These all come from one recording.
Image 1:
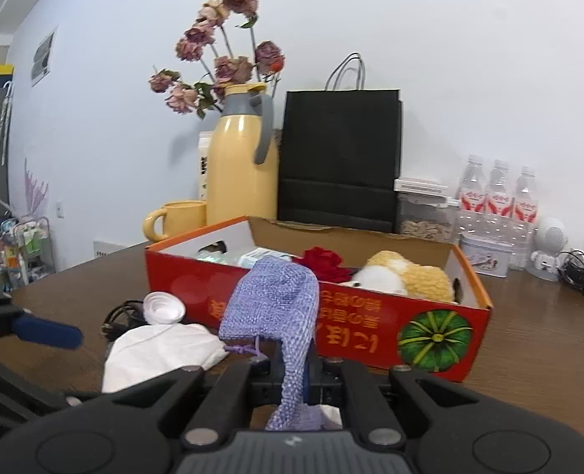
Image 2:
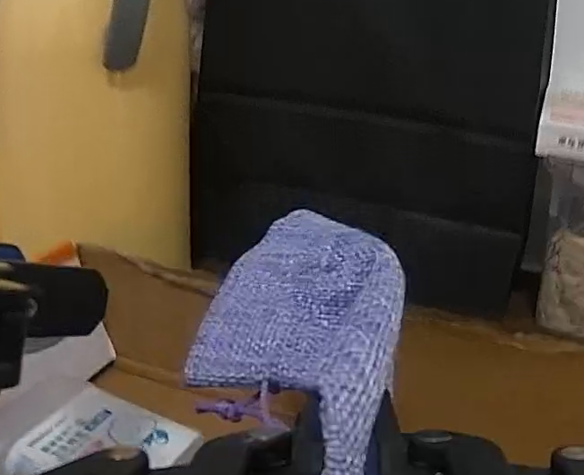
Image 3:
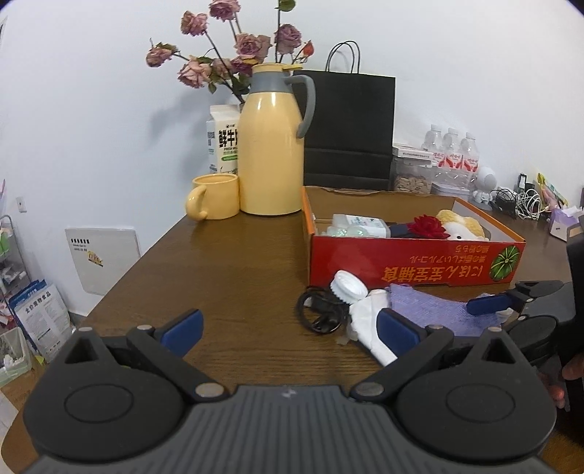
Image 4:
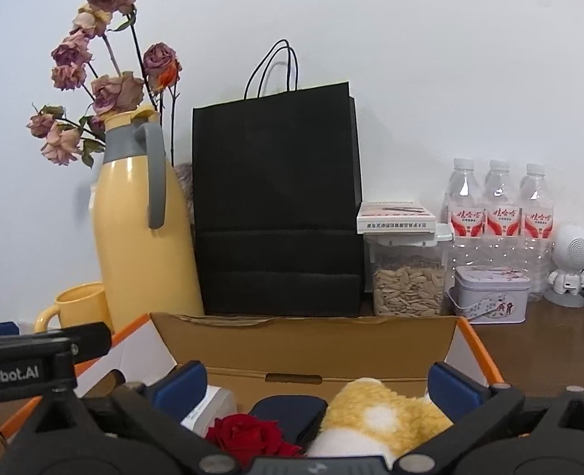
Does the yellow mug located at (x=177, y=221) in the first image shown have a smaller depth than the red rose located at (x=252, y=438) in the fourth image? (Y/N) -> N
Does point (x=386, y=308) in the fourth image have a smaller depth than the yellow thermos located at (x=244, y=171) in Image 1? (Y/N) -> Y
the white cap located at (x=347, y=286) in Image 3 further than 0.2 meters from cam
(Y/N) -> Y
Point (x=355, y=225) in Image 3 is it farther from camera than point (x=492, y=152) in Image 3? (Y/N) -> N
